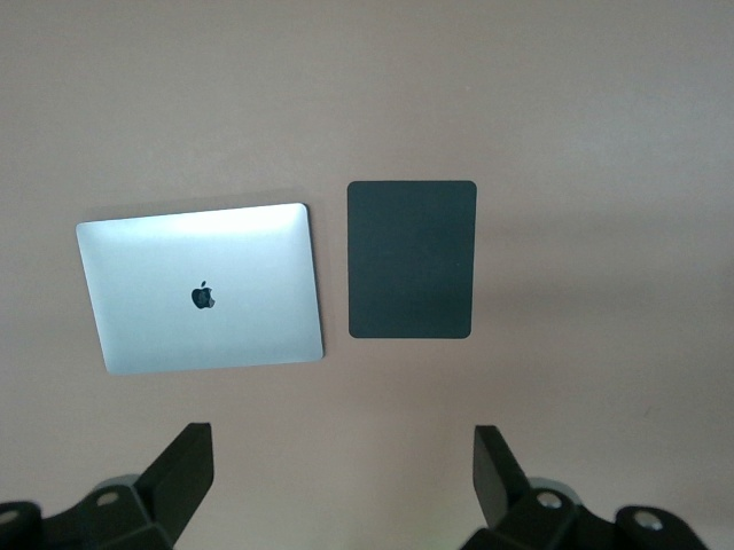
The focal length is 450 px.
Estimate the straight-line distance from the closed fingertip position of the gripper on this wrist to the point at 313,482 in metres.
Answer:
0.544

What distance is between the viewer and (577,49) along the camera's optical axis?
53.0cm

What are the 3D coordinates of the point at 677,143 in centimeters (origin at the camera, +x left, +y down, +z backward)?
(-38.3, -17.0, -55.0)

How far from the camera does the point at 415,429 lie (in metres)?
0.630

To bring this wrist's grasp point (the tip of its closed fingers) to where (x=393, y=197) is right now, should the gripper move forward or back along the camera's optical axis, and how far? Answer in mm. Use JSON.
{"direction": "forward", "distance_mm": 400}

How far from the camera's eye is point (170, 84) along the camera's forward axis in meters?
0.543

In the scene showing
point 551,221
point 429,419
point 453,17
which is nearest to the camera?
point 453,17

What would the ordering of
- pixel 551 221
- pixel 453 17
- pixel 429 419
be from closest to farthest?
pixel 453 17 → pixel 551 221 → pixel 429 419

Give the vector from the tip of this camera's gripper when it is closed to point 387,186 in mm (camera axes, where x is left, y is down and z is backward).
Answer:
(-31, -181, -398)

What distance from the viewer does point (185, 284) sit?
23.04 inches

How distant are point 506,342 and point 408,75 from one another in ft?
1.203

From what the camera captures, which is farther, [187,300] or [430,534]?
[430,534]

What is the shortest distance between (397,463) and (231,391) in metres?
0.259

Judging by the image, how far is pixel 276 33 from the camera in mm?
531

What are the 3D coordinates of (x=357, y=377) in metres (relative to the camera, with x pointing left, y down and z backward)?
(0.019, 0.135, -0.615)

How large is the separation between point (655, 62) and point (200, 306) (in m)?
0.647

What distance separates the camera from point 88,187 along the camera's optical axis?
569 millimetres

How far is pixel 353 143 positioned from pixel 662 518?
51.7 centimetres

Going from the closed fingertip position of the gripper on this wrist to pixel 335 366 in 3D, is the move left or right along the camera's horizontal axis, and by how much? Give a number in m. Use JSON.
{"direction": "left", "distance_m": 0.038}

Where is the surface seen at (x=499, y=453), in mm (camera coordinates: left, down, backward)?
(-38, 51, -129)

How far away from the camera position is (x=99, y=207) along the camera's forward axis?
574 millimetres

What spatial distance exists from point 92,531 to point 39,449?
721 mm

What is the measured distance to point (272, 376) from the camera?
24.27 inches

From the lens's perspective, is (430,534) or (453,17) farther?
(430,534)

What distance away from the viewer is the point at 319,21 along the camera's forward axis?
1.731 feet

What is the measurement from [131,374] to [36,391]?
5.62 inches
